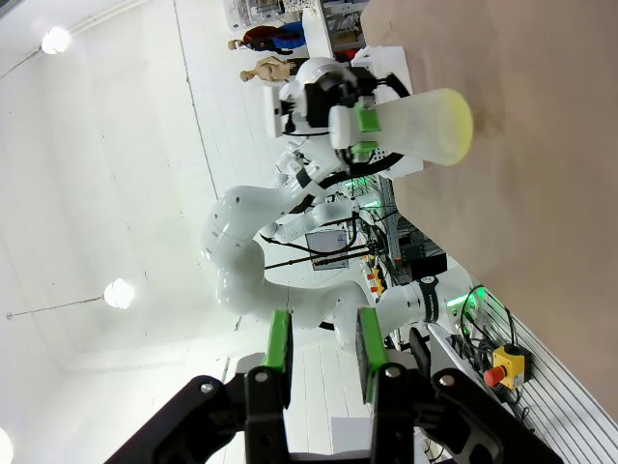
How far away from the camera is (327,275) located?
3.955 metres

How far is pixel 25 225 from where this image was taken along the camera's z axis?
3477 millimetres

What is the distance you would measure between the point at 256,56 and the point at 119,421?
4582mm

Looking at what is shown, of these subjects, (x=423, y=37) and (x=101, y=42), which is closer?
(x=423, y=37)

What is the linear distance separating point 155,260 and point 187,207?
3.076ft

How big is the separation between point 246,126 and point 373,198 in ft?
9.355

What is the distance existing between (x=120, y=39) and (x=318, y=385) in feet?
15.721

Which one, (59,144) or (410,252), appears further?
(59,144)

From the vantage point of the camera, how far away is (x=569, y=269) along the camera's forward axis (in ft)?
0.998

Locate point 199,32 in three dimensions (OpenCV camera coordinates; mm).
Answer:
(-1454, -2671, 3824)

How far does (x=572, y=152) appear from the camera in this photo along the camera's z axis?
10.43 inches

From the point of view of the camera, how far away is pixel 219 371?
3.529 m

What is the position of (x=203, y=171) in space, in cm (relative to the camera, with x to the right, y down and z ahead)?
(-143.1, -88.1, 441.3)

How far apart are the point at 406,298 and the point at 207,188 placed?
403.8cm

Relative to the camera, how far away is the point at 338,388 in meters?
2.795

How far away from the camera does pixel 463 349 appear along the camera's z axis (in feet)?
3.084

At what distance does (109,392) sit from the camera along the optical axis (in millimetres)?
3184

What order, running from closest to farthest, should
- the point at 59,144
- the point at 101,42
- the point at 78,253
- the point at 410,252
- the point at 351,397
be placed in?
the point at 410,252 → the point at 351,397 → the point at 101,42 → the point at 59,144 → the point at 78,253

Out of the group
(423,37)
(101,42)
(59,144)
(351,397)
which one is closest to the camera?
(423,37)

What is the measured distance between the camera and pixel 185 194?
4468 mm

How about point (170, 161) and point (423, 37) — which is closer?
point (423, 37)

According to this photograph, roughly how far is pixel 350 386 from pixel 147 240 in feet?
11.216

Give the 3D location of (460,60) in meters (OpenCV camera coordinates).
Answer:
(0.217, -0.259, 0.432)
